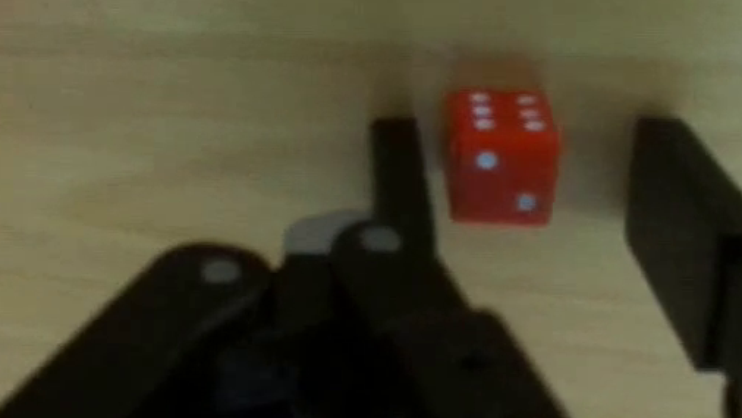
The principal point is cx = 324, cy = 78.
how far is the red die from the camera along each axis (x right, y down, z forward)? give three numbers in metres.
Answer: (0.026, 0.012, 0.156)
